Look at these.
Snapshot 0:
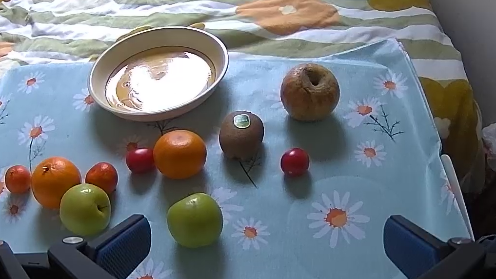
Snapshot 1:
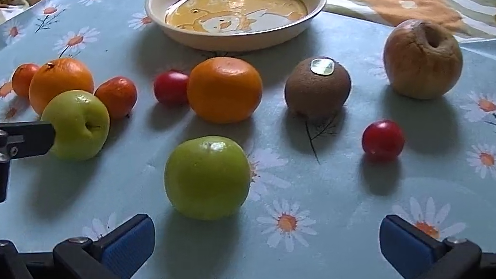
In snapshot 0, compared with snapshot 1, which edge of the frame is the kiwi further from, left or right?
right
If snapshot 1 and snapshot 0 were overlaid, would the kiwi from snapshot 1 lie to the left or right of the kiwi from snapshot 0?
right
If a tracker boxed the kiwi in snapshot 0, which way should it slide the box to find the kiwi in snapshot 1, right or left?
right
